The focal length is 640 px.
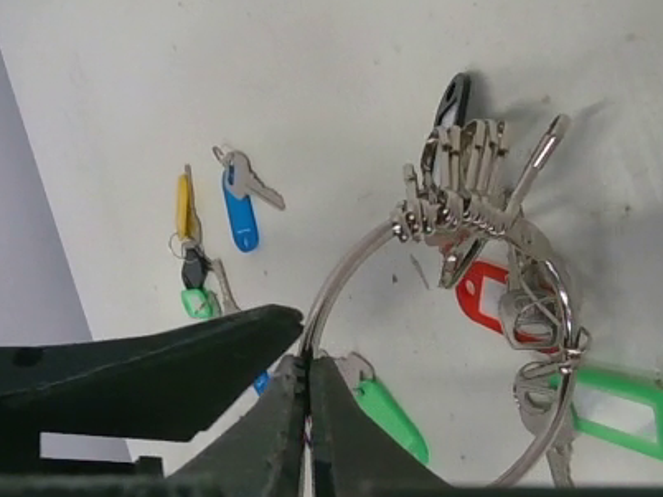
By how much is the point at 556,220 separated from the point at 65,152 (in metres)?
0.568

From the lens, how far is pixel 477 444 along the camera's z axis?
25.1cm

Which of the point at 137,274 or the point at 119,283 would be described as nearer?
the point at 137,274

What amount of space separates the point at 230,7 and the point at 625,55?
0.211 meters

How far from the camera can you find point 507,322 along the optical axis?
0.205 m

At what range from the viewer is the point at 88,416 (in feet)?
0.631

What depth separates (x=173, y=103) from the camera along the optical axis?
40.6 centimetres

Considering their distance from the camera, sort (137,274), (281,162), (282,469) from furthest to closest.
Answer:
(137,274) → (281,162) → (282,469)

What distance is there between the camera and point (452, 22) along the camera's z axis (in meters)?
0.215

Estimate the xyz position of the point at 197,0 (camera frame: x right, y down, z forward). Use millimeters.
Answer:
(-72, -132, 351)

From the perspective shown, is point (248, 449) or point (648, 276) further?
point (648, 276)

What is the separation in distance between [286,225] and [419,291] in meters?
0.097

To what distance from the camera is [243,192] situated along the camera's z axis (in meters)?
0.350

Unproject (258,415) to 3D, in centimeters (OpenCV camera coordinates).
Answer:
(-1.2, 2.8, 10.4)

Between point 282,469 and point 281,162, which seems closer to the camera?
point 282,469

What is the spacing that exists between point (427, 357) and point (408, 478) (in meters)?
0.188

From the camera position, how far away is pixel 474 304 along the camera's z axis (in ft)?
0.757

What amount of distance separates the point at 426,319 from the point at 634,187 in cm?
10.3

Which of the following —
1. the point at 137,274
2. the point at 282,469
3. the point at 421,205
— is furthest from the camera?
the point at 137,274

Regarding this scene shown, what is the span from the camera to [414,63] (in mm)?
233

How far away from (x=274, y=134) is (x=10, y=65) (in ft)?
1.871

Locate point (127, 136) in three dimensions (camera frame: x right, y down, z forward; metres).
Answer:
(-0.154, -0.084, 0.487)

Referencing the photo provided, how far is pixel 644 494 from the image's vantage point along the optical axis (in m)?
0.034
